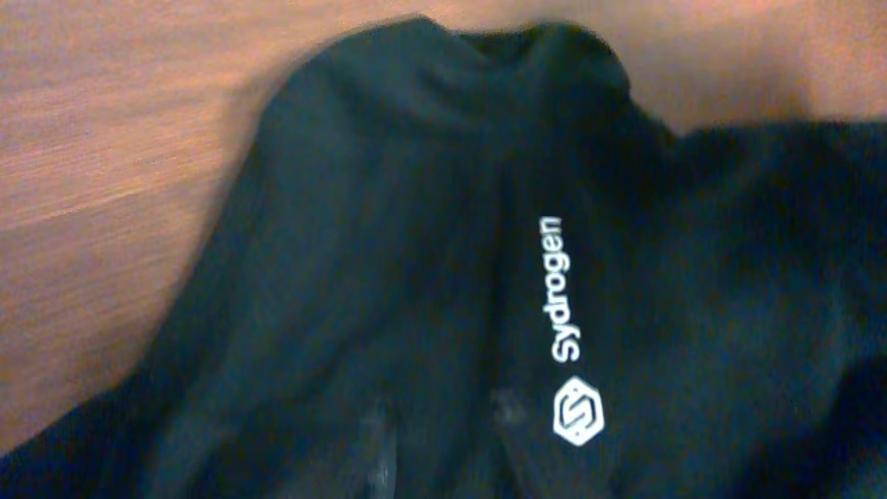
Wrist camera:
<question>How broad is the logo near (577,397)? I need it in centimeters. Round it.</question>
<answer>2 cm.</answer>
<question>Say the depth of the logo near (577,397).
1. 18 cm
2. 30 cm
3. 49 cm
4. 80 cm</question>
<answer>1</answer>
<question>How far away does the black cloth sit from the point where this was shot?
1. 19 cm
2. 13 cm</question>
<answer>1</answer>
